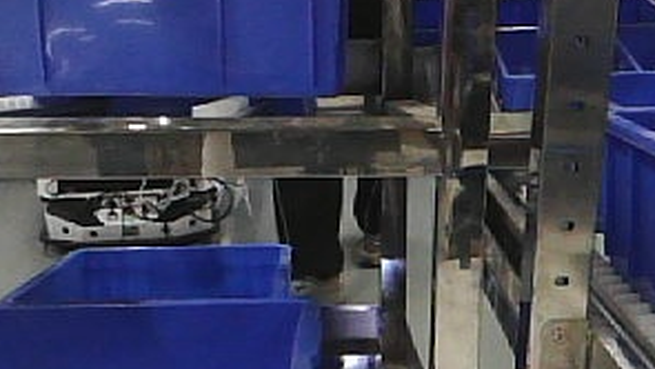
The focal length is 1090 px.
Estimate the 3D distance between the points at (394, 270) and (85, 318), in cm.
62.4
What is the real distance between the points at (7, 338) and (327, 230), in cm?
184.3
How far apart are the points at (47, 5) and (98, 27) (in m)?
0.060
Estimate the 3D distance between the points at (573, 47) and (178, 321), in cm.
58.9
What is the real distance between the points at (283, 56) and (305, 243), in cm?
179.6
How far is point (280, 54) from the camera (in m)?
1.202
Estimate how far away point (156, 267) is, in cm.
163.3
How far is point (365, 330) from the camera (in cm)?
170.5
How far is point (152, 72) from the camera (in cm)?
118.8
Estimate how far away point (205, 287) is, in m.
1.659
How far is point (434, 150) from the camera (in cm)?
83.1
